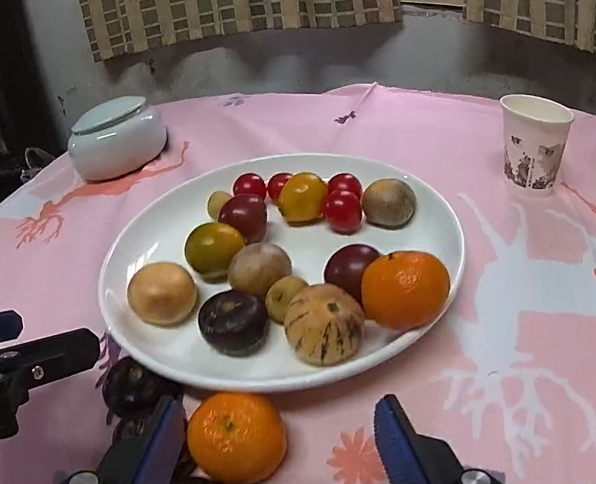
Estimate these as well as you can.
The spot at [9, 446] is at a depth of 18.5 centimetres.
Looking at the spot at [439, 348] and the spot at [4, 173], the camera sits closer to the spot at [439, 348].
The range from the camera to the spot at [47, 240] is 38.0 centimetres.
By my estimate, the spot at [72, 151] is 46.4 centimetres from the camera.
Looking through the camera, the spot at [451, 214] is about 26.8 centimetres away.
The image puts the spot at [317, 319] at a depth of 19.2 centimetres.
